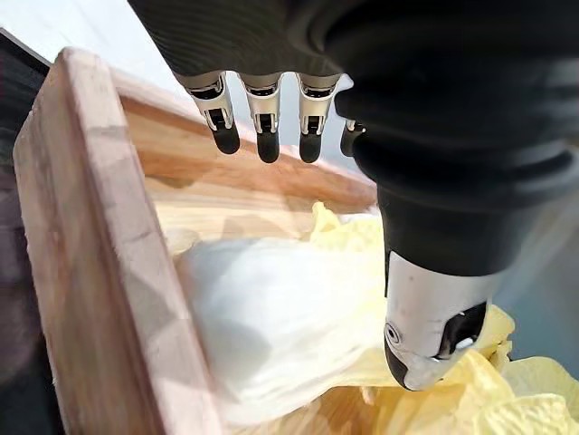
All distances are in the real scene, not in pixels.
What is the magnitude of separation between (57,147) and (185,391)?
0.11m

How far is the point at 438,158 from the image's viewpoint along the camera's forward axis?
58mm

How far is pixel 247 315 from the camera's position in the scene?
132 mm

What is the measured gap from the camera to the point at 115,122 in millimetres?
116

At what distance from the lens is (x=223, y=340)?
0.12 metres

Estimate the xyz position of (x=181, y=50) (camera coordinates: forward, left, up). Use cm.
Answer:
(8.5, 3.6, 5.4)

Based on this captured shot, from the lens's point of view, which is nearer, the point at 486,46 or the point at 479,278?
the point at 486,46

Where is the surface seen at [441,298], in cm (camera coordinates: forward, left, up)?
(8.3, -4.3, -2.2)

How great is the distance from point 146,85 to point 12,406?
16.3 cm

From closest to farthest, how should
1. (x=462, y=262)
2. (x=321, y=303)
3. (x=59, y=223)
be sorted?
(x=462, y=262)
(x=59, y=223)
(x=321, y=303)

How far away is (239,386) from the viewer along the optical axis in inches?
4.78

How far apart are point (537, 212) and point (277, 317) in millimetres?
113

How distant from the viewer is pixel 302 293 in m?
0.16

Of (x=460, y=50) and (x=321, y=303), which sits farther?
(x=321, y=303)

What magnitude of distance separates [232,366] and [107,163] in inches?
3.85

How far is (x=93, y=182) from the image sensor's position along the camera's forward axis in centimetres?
9.7

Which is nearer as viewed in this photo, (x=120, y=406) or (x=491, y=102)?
(x=491, y=102)

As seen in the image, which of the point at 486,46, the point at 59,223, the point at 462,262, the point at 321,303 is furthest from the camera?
the point at 321,303

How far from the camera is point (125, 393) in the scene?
91 mm

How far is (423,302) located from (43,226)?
0.16 m

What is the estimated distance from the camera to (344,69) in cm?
6.3

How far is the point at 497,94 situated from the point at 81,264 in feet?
0.44

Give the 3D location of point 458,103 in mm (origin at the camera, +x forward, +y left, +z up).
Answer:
(49, -29, 22)
